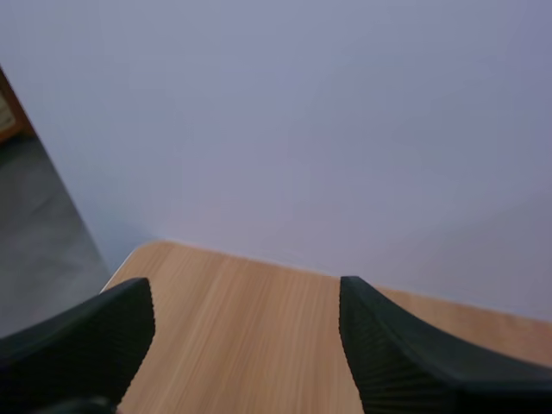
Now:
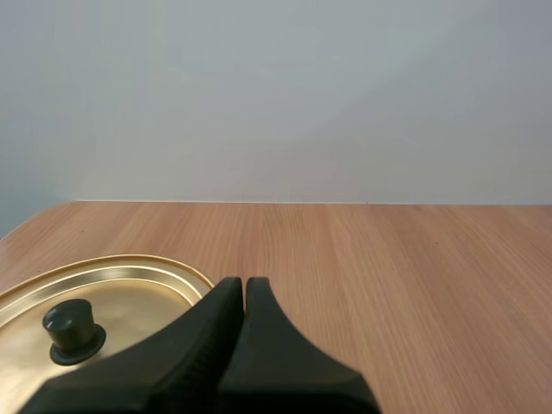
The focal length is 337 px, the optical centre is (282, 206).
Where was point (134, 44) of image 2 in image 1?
[263, 82]
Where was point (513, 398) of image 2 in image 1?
out of view
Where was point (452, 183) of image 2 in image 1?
out of view
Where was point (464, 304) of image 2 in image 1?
out of view
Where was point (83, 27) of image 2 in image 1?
[208, 59]
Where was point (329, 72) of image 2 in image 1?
[498, 142]
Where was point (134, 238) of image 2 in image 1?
[244, 273]
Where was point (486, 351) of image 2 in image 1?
out of view
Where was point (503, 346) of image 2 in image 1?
out of view
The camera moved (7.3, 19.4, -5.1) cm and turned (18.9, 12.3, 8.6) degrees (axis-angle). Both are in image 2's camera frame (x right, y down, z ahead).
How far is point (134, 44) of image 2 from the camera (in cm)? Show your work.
Same point in image 1: (263, 82)
Lens distortion: small
With the camera's turn undone = (263, 82) rotated by (-18.9, -12.3, -8.6) degrees = (182, 205)
Parallax in y = 205 - 44 = 161 px
Pixels from centre = 205 - 206 = -1 px
Depth = (focal length × move down - pixels from centre × move ahead) / parallax = (337 × 19.4 - (-1) × (-5.1)) / 161 = (6537.8 - 5.1) / 161 = 6532.7 / 161 = 40.6 cm
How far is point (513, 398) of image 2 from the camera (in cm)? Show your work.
Same point in image 1: out of view, so can't triangulate
Depth by eye ≈ 23.7 cm
